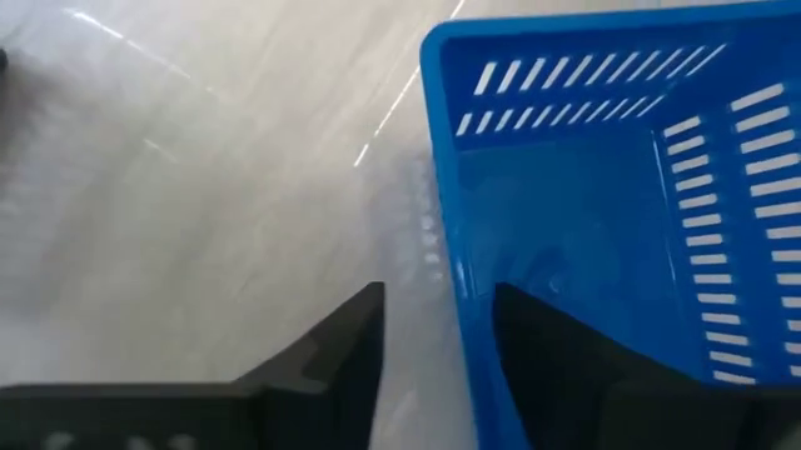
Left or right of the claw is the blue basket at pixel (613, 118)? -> right
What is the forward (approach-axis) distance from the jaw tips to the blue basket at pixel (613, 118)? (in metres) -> 0.07
